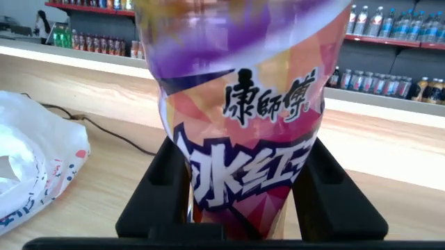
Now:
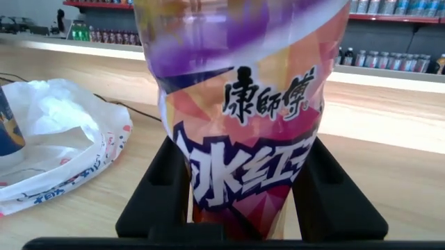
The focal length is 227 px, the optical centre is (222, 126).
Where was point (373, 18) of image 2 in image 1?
[357, 39]
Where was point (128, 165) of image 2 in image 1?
[75, 203]
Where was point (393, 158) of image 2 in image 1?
[386, 195]
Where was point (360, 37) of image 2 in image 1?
[346, 57]
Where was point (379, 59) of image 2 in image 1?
[364, 79]
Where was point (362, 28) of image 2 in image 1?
[347, 47]
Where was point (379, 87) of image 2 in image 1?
[372, 114]
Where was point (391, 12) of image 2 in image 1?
[376, 34]
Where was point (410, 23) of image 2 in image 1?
[392, 46]
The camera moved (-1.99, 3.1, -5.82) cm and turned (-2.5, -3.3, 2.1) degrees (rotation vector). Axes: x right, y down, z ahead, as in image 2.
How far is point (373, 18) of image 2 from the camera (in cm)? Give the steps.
Match in image 1: (357, 39)
Lens distortion: small
Corrected for the turn = (357, 39) rotated by (2.5, 3.3, -2.1) degrees = (374, 18)
Disparity in x = 374 - 373 = 1 px, too small to triangulate
Depth: about 165.6 cm
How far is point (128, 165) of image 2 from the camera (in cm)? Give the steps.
Match in image 1: (75, 203)
Lens distortion: small
Corrected for the turn = (75, 203) rotated by (2.5, 3.3, -2.1) degrees = (97, 195)
Disparity in x = 97 - 128 = -31 px
Pixels from centre = 97 - 222 = -125 px
Depth = (focal length * move right - pixels from centre * move ahead) / disparity = (227 * (-1.99) - (-125) * (-5.82)) / (-31) = (-451.73 - 727.5) / (-31) = -1179.23 / (-31) = 38.0 cm
